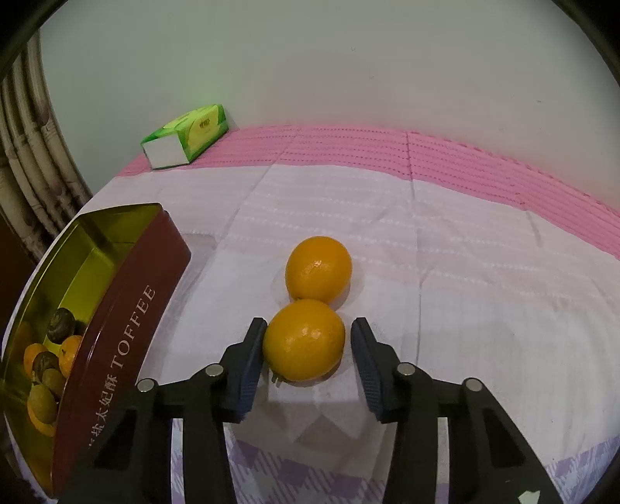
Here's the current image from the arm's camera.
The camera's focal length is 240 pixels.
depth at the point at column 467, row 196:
19.5 cm
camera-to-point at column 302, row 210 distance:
19.6 cm
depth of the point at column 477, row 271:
13.9 cm
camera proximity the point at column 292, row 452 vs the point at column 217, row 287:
The point at column 292, row 452
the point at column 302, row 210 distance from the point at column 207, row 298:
10.3 cm
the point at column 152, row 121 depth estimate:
39.0 cm
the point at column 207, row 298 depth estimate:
14.8 cm
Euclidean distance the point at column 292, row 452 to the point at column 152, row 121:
62.6 cm
